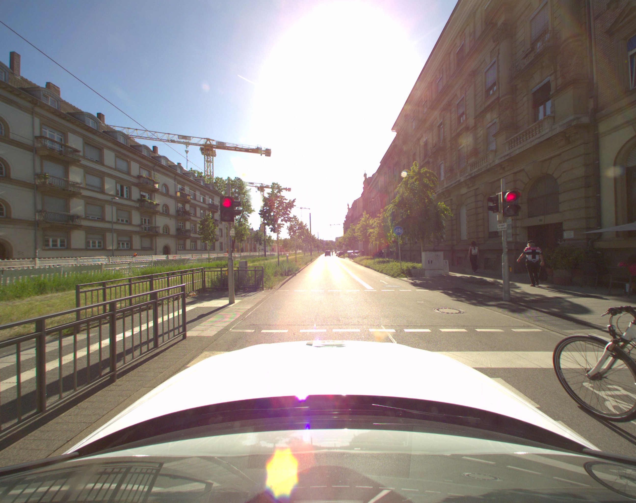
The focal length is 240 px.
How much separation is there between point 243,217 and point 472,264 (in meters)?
59.7

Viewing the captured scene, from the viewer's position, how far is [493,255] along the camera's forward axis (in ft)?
49.1

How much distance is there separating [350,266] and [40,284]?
20940 millimetres

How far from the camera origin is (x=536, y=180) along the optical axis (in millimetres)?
12227

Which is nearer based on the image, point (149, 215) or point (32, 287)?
point (32, 287)

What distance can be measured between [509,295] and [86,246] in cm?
3519

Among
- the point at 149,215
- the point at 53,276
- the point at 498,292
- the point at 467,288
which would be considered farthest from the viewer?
the point at 149,215

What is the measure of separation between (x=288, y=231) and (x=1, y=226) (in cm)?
2266

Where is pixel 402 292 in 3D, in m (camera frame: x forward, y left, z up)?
(8.85, -2.99, -1.56)

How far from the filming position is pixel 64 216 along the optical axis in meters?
23.0

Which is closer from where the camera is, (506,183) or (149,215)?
(506,183)

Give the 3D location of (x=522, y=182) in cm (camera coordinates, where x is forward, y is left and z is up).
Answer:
(1269, -1066, 358)

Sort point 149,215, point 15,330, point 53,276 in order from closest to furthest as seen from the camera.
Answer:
point 15,330 < point 53,276 < point 149,215

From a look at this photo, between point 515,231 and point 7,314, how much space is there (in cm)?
2020

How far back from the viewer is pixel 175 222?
3949cm

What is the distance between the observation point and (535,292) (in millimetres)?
7873

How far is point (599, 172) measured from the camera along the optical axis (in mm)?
9137

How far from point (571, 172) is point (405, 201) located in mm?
7815

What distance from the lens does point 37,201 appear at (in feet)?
67.9

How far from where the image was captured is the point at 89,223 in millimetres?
25302

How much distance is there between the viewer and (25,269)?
36.3 ft

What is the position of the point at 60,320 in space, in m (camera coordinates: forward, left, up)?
(5.74, 6.32, -1.68)

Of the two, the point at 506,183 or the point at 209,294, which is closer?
the point at 209,294
